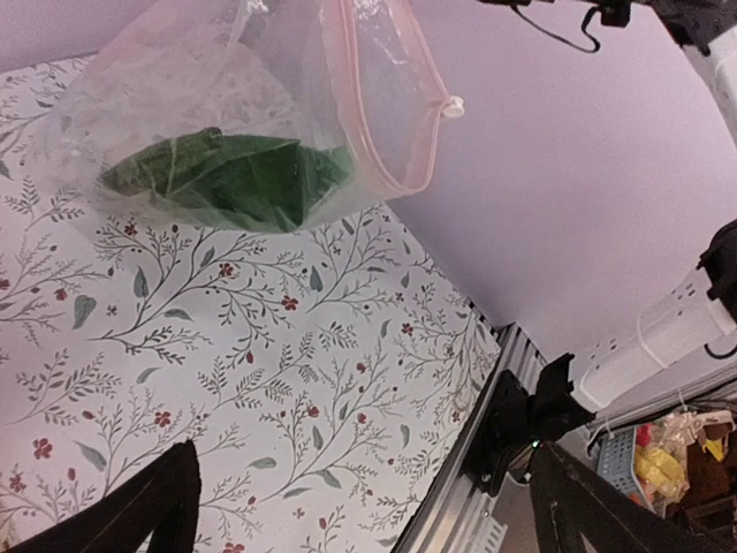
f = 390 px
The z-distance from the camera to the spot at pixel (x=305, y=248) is 0.460 m.
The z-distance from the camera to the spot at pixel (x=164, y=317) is 0.317 m.
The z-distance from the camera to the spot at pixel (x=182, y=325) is 0.325 m.
